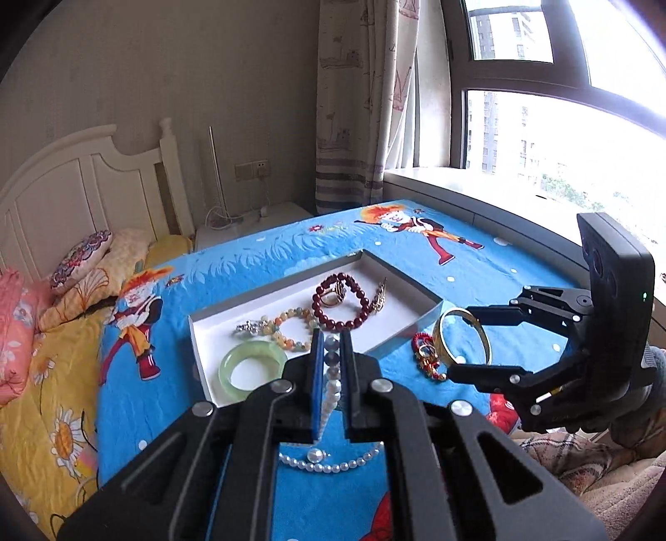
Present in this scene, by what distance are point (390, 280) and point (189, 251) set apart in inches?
33.53

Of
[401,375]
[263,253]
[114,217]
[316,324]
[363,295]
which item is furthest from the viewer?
[114,217]

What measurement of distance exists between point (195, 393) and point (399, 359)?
233 mm

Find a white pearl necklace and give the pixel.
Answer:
(331,395)

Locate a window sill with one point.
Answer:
(479, 183)

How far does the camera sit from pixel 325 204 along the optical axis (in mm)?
1071

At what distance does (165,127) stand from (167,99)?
144 mm

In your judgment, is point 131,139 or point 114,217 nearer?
point 131,139

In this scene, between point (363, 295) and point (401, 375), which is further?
point (363, 295)

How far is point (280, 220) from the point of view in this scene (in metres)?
1.07

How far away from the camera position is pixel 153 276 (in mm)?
449

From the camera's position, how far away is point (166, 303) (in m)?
0.37

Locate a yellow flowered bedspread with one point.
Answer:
[49,408]

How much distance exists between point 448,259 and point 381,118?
0.54m

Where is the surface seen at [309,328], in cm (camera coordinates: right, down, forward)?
(-2.9, 6.8, 31.5)

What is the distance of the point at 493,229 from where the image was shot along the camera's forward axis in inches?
20.93

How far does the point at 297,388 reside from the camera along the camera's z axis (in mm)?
80

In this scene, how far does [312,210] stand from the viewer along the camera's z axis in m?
1.24

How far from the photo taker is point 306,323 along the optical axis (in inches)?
12.72

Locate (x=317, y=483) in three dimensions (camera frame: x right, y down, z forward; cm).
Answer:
(-1.2, 17.3, 16.0)
